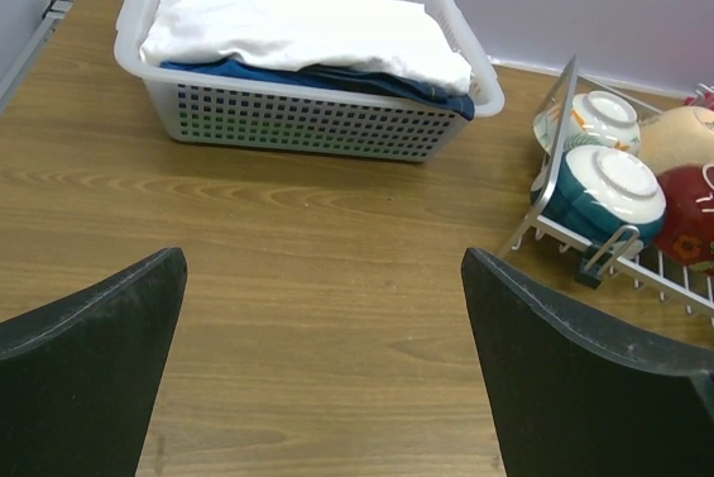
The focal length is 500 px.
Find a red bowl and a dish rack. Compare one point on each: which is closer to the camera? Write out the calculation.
Red bowl: pixel (700, 235), depth ≈ 44.3 cm
Dish rack: pixel (670, 286), depth ≈ 40.2 cm
Comparison: 40.2 < 44.3
Closer to the camera: dish rack
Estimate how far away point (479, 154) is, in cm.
57.5
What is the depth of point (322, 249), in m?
0.434
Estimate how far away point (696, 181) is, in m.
0.452
